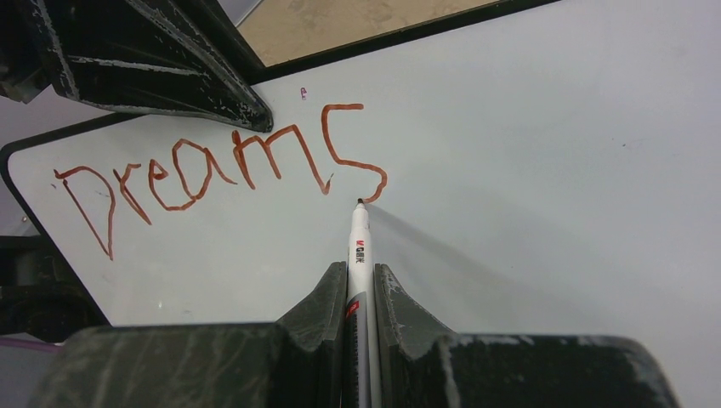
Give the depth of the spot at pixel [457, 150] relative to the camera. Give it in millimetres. 168 mm
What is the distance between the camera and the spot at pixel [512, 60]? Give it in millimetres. 148 mm
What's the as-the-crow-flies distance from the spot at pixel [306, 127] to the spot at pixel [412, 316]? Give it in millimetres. 117 mm
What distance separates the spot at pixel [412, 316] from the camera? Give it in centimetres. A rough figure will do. 9 cm
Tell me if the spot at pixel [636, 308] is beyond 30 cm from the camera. no
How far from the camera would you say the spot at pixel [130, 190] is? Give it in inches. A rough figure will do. 8 in
